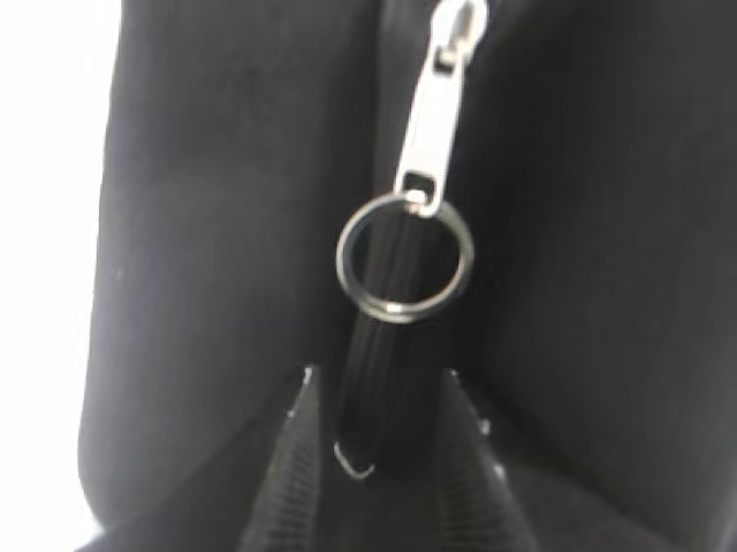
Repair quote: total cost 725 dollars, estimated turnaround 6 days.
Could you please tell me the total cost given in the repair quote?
The total cost in the quote is 725 dollars.

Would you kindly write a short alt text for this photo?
A gripper approaches a metal zip pull with a ring on a black fabric item.

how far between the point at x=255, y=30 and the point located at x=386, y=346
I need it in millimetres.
78

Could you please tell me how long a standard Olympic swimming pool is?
50 metres.

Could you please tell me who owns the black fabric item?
Sorry, the photo can't tell me that.

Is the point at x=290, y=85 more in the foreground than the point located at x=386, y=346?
No.

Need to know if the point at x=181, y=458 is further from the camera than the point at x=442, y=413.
Yes.

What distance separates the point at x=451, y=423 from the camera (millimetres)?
99

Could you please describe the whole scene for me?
A silvery zip pull with a metal ring hanging from it lies against dark, black fabric. Two dark, ribbed gripper fingers reach in from the bottom edge, and a bright white area shows along the left side. The picture is rather blurry.

